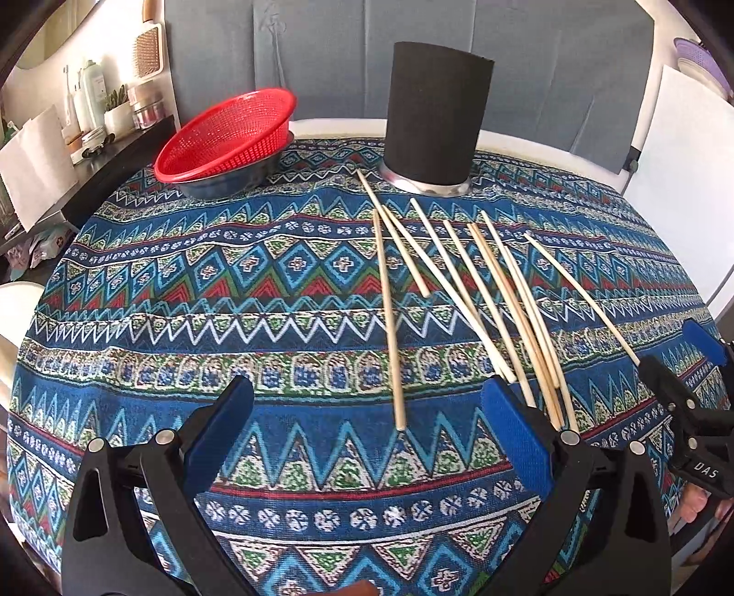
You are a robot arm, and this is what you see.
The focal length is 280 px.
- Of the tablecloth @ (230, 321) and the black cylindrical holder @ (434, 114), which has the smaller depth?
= tablecloth
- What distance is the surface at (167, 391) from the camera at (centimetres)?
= 13.6
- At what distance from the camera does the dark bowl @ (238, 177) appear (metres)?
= 0.248
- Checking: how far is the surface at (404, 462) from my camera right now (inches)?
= 4.9
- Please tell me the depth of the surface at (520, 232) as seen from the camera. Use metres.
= 0.257
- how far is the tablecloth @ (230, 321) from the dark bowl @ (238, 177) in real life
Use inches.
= 6.4
